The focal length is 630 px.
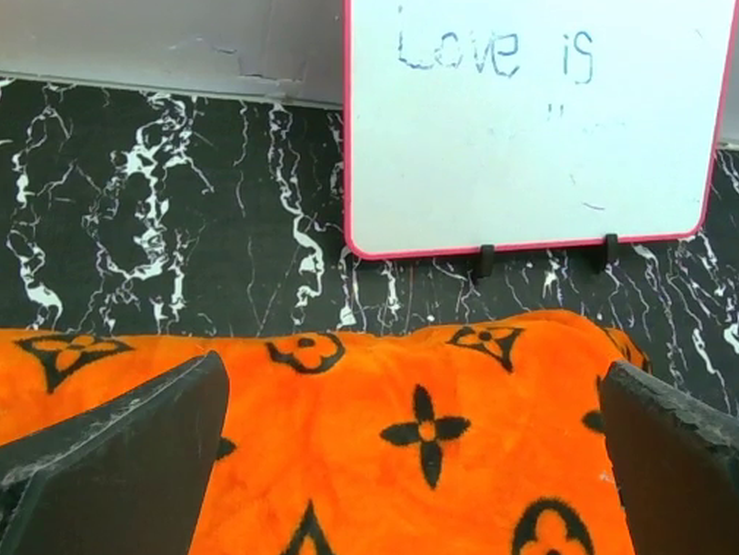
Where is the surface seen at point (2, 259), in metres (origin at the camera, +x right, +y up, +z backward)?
(-0.291, 0.014, -0.524)

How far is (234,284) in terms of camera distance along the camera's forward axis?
562mm

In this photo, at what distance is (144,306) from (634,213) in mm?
495

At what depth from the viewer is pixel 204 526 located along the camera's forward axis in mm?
299

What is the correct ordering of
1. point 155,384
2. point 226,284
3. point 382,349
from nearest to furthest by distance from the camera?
point 155,384 < point 382,349 < point 226,284

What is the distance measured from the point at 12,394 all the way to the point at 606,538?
313mm

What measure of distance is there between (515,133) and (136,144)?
357 mm

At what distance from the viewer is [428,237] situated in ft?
1.958

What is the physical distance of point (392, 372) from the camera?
1.247 ft

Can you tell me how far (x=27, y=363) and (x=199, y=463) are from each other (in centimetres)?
23.6

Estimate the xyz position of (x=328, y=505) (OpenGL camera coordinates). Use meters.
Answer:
(-0.020, -0.114, -0.316)

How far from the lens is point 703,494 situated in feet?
0.297

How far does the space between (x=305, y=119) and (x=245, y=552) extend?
0.485 m

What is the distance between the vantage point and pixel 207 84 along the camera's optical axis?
26.21 inches

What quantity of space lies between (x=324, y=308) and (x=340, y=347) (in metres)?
0.169

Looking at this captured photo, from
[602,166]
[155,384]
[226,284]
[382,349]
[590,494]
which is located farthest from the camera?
[602,166]

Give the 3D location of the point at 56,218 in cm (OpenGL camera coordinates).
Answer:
(-26.3, 4.9, -55.3)

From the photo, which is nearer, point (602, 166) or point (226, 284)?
point (226, 284)

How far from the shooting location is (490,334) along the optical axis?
43.5 centimetres

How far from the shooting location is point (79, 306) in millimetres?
519

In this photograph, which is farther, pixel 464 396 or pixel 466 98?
pixel 466 98

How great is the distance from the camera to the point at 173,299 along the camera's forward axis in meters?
0.541

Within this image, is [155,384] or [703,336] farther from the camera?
[703,336]
